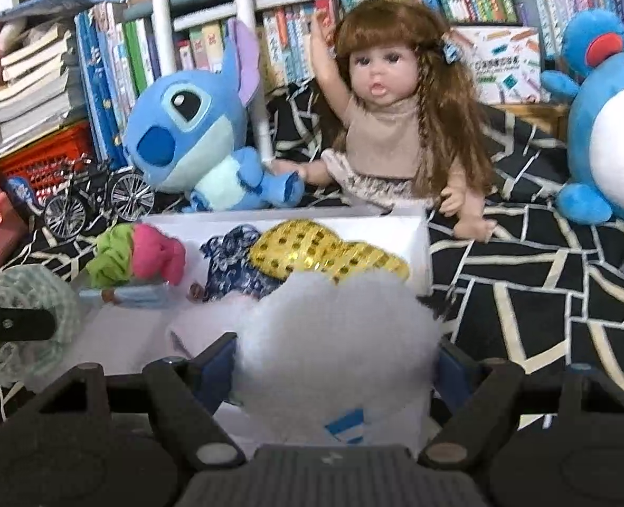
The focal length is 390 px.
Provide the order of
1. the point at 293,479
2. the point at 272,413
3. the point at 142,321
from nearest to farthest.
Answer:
1. the point at 293,479
2. the point at 272,413
3. the point at 142,321

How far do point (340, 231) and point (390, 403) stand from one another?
9.42 inches

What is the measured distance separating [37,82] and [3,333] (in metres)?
0.440

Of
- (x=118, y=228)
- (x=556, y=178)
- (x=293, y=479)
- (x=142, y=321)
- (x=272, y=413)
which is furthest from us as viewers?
(x=556, y=178)

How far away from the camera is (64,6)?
0.370 m

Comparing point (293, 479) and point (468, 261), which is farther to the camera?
point (468, 261)

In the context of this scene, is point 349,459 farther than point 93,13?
No

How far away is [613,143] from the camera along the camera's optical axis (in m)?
0.268

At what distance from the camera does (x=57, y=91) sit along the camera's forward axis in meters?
0.414

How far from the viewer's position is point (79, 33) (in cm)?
39.7

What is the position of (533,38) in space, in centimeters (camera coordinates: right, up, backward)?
(26.2, 25.8, -36.5)

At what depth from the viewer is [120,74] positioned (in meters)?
0.437

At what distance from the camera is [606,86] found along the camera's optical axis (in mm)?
275

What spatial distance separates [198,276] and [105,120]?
1.002ft

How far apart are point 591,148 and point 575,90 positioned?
0.246ft

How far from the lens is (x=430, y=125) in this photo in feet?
1.121

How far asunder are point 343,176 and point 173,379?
1.171ft

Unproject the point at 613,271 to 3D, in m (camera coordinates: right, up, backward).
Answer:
(0.247, -0.017, -0.255)

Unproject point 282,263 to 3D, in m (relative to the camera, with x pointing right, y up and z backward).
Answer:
(-0.021, -0.007, -0.284)

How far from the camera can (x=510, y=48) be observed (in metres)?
0.377

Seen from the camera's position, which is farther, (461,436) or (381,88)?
(381,88)

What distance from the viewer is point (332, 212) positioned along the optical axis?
1.148ft

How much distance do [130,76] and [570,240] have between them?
0.547 meters
